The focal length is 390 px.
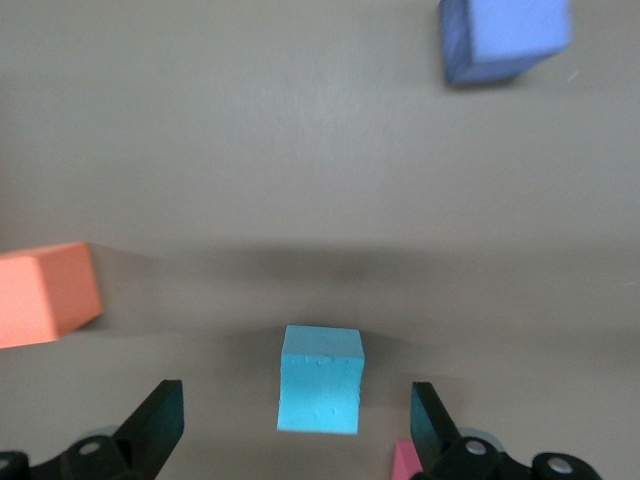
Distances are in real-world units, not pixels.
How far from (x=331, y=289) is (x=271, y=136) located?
0.435 feet

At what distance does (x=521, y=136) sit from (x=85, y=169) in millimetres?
347

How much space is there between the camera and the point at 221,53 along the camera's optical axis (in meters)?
0.292

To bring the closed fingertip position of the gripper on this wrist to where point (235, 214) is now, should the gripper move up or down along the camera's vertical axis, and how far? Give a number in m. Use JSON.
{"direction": "up", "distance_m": 0.086}

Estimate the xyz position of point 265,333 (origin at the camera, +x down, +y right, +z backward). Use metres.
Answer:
(0.076, -0.049, -0.331)

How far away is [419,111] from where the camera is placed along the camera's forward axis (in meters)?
0.300

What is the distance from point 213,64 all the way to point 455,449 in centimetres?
29.5

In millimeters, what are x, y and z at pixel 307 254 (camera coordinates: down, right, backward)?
(8, -13, -319)

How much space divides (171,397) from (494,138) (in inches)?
11.31

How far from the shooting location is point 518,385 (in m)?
0.341

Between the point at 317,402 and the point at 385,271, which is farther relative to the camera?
the point at 385,271

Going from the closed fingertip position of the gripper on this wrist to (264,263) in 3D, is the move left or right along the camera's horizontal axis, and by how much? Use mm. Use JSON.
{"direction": "left", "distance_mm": 38}

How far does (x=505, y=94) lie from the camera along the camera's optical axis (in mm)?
298

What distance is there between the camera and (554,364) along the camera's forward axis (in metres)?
0.338

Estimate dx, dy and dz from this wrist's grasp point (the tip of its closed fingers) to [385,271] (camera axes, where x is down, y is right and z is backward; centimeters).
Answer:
(-4.0, 6.2, -15.8)

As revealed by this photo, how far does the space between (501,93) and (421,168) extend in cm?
8.3

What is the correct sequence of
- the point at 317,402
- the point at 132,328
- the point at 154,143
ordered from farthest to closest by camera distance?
the point at 132,328 > the point at 154,143 > the point at 317,402

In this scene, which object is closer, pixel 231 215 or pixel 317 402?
pixel 317 402

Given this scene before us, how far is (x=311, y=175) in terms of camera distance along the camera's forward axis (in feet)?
1.010

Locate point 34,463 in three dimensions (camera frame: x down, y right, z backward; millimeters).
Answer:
(199, -262, -350)

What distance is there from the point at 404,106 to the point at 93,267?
0.284 meters

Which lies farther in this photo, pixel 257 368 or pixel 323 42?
pixel 257 368

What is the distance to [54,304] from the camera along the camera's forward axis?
0.891ft

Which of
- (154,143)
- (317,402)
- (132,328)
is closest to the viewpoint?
(317,402)

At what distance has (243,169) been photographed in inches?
12.08

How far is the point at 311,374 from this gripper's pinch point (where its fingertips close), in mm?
114

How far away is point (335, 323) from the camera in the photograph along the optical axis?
1.083ft
